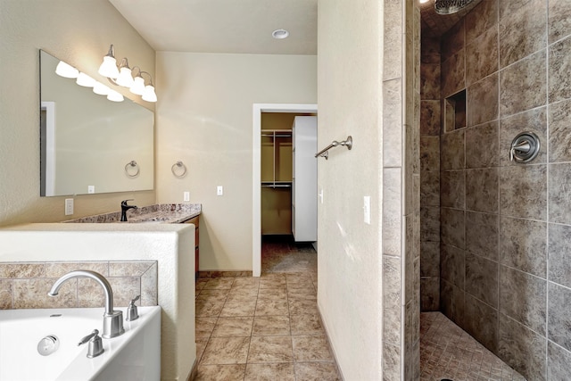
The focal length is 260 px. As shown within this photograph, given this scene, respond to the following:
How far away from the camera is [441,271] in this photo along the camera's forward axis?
7.21 ft

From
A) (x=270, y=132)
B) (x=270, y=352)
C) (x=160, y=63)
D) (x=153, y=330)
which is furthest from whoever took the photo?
(x=270, y=132)

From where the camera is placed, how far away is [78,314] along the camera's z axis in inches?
47.4

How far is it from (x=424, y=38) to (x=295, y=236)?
3.08m

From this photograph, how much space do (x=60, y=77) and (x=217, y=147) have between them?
1.61 metres

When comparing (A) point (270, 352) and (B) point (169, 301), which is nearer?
(B) point (169, 301)

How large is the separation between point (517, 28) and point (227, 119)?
2.67 m

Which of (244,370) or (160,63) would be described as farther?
(160,63)

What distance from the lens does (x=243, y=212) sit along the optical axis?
3.26 m

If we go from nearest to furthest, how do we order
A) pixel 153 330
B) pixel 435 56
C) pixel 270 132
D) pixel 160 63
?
pixel 153 330 < pixel 435 56 < pixel 160 63 < pixel 270 132

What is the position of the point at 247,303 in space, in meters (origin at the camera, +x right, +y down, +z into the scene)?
(-0.37, 1.10, 2.54)

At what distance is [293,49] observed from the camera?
3.11 meters

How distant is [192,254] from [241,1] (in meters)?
2.18

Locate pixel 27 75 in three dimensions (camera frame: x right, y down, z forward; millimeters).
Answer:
(-1555, -693, 1570)

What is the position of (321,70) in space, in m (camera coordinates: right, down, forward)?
(0.30, -0.98, 2.14)

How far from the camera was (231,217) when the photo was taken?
3.25 metres

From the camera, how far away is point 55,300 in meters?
1.27

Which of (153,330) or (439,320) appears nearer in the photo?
(153,330)

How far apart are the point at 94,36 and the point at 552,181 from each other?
329cm

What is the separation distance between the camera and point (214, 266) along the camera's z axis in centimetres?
325

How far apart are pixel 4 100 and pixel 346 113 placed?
1.87m

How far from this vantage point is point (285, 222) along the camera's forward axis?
5.47m

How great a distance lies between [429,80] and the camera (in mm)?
2230
